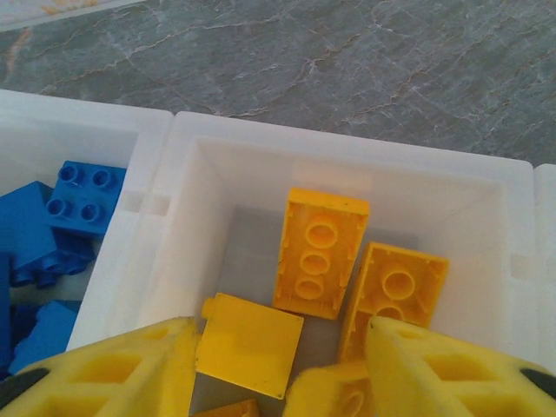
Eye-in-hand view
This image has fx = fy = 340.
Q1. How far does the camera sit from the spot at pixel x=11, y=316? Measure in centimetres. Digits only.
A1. 15.0

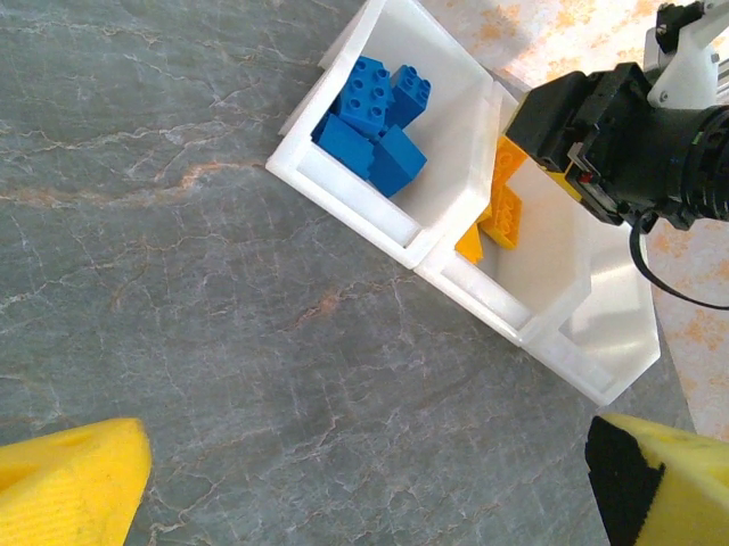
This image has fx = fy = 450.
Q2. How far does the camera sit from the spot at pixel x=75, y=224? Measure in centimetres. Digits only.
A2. 21.7

